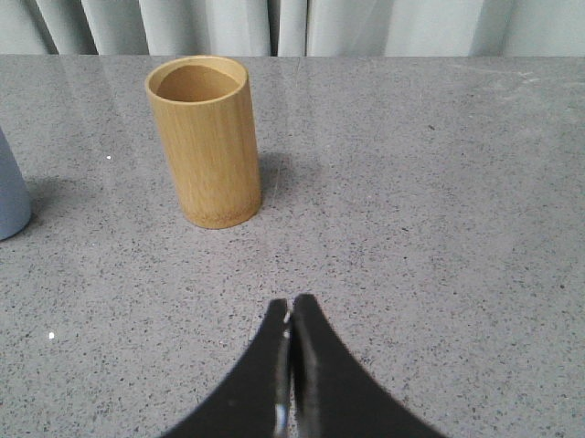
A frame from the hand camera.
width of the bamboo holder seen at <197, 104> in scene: 2.9 inches
